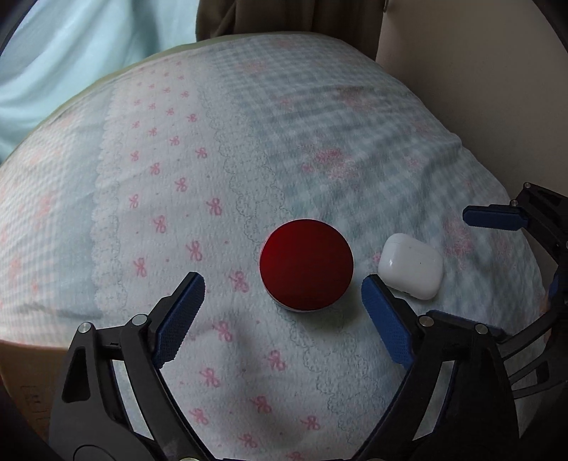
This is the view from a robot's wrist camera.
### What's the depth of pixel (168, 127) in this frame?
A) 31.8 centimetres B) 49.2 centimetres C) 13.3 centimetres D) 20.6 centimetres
D

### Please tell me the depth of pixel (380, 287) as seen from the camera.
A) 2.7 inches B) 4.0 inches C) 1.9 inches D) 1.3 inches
B

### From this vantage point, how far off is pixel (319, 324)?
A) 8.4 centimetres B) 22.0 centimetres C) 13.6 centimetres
C

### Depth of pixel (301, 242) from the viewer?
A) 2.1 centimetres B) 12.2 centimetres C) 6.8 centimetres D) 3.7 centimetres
B

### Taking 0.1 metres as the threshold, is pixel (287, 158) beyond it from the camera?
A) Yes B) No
A

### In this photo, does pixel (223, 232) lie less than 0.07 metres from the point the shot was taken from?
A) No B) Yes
A

